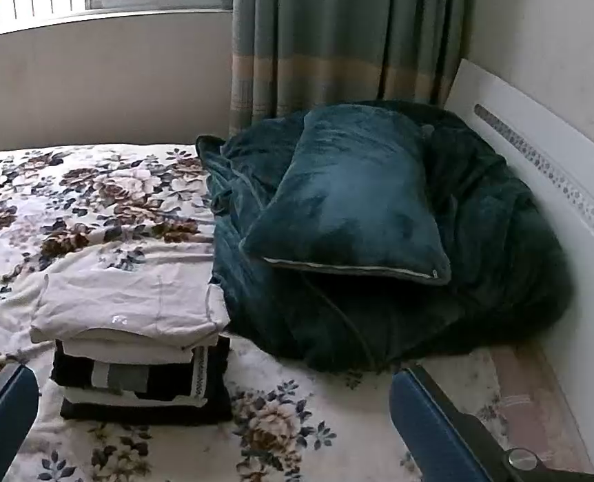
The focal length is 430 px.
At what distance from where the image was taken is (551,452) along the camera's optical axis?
81.9 cm

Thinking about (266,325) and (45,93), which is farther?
(45,93)

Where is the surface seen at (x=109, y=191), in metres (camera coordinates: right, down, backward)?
(-0.630, -0.172, -1.342)

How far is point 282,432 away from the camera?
2.689 ft

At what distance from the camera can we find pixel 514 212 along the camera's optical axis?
1049 mm

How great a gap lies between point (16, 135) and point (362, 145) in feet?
5.32

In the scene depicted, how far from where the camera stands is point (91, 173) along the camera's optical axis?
4.658ft

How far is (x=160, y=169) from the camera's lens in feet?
4.87

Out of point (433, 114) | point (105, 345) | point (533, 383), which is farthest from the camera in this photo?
point (433, 114)

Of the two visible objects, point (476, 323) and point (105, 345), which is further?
point (476, 323)

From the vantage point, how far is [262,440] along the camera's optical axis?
798mm

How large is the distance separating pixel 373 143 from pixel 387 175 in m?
0.16

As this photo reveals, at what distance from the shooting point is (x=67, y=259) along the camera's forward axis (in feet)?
3.47

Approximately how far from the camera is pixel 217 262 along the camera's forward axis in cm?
111.8

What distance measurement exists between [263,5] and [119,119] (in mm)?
822

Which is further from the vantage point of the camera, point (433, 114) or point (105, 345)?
point (433, 114)

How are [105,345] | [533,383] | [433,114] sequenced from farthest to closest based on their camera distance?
[433,114], [533,383], [105,345]

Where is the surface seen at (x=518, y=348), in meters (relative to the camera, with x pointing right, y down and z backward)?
(0.653, 0.300, -1.088)

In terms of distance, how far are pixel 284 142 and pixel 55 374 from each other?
3.060ft

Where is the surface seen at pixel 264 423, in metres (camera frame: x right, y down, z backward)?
(-0.057, 0.380, -0.831)

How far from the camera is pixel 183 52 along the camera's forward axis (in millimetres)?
1631

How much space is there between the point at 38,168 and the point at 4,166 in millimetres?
174

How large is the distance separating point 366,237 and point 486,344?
0.50 meters
